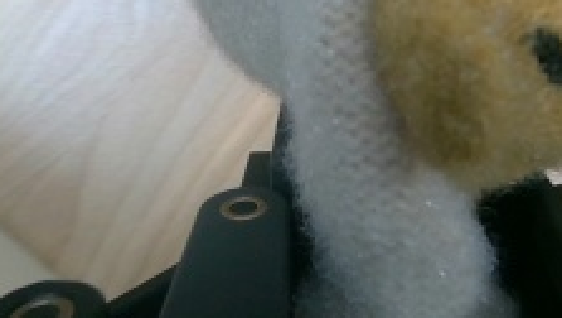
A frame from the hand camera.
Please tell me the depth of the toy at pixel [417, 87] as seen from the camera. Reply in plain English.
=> I'd estimate 6.8 cm.
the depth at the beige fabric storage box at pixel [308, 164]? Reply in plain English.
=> There isn't a beige fabric storage box in this view.
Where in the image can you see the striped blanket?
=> This image doesn't seem to have a striped blanket in it.
